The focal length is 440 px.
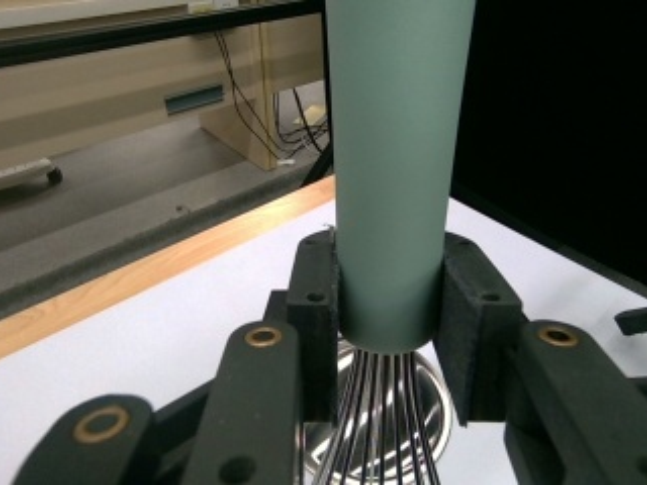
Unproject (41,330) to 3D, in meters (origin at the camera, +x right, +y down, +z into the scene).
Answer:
(-0.293, 0.091, 0.461)

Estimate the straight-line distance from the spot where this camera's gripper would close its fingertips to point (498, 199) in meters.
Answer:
1.38

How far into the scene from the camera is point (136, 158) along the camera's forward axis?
196.6cm

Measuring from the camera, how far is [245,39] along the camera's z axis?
148.2 cm

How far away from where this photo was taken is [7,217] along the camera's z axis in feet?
5.36

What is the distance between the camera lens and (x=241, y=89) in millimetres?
1572

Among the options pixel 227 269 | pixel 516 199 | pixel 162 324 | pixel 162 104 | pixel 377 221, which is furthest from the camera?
pixel 162 104

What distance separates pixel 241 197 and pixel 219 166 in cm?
26.7

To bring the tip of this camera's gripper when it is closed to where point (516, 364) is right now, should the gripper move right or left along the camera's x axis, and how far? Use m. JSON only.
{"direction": "right", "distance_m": 0.017}

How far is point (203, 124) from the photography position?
6.984ft

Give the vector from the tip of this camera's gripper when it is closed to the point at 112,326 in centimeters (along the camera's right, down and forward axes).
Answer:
(-22.4, 7.7, 32.9)

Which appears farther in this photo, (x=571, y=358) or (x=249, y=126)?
(x=249, y=126)

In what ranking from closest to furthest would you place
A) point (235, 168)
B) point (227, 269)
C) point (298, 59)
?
point (227, 269) → point (298, 59) → point (235, 168)

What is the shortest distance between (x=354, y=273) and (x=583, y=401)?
0.05 meters

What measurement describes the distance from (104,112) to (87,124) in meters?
0.06

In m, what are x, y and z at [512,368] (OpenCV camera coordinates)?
(0.031, 0.021, 0.071)

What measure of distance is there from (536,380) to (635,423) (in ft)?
0.04

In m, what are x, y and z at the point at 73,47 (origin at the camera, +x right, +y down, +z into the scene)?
(-0.516, -0.404, 0.912)

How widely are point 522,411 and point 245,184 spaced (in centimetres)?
177.2

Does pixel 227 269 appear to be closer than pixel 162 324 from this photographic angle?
No

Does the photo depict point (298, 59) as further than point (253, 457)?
Yes

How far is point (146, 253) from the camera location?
147.2 cm

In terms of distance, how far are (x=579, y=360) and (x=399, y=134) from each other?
0.146ft

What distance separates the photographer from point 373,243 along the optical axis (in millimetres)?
82

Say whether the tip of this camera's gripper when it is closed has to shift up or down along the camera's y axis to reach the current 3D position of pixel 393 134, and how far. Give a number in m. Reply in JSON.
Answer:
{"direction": "up", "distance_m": 0.025}

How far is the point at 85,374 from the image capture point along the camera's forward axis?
1.309ft

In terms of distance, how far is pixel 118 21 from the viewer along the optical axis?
47.19 inches
